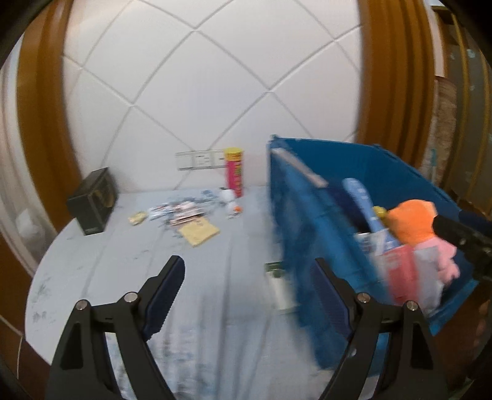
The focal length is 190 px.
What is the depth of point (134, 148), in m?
0.740
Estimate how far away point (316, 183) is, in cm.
24.5
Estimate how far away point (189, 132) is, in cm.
73.3
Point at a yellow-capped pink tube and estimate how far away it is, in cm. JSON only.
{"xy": [234, 175], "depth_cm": 73.2}
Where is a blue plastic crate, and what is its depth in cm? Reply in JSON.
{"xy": [307, 233], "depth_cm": 25.2}
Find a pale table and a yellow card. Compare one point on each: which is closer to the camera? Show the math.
Pale table: at (122, 277), depth ≈ 45.1 cm
Yellow card: at (200, 231), depth ≈ 60.9 cm
Compare the depths: 45.1 < 60.9
Closer to the camera: pale table
